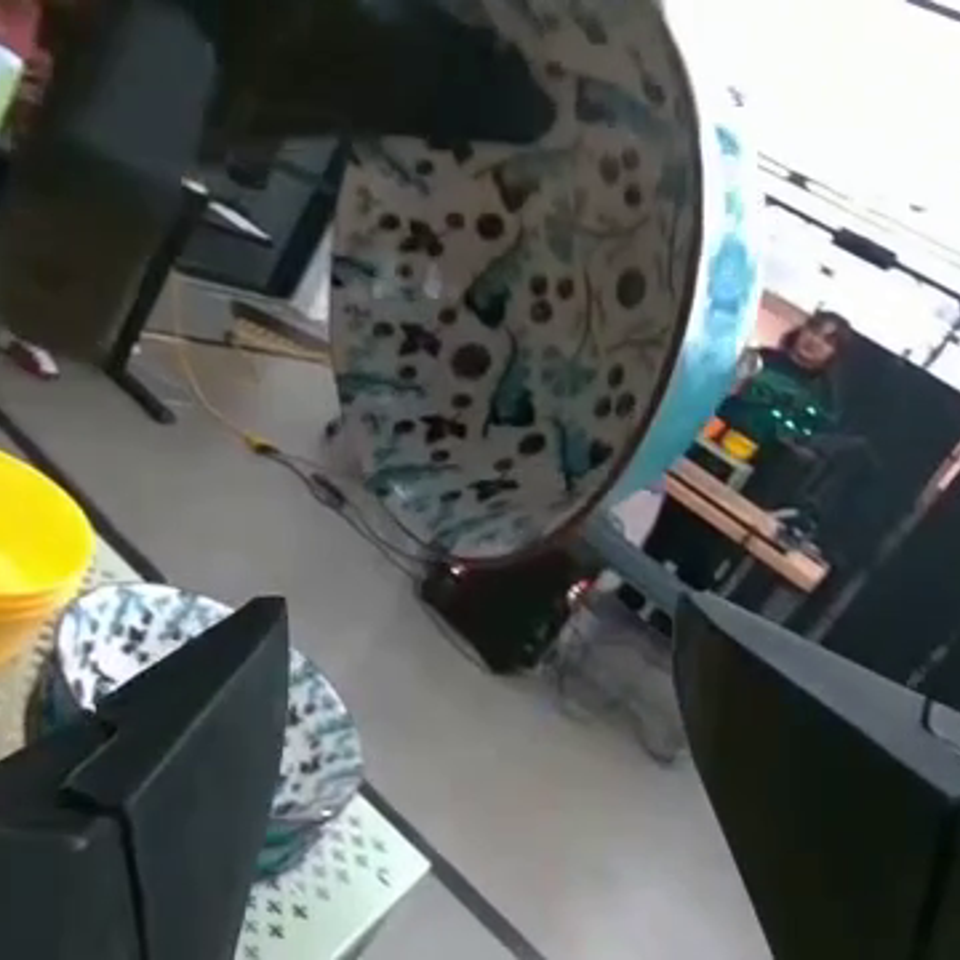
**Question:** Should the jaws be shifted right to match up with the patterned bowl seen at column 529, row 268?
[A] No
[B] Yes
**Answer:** [B]

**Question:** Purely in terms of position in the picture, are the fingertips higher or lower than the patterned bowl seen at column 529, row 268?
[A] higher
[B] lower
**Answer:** [B]

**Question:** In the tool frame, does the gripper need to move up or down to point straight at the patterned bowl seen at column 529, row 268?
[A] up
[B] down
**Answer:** [A]

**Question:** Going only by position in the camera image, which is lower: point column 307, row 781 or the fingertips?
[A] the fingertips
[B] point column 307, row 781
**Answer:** [B]

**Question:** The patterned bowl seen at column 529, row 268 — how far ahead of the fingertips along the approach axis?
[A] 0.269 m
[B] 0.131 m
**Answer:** [B]

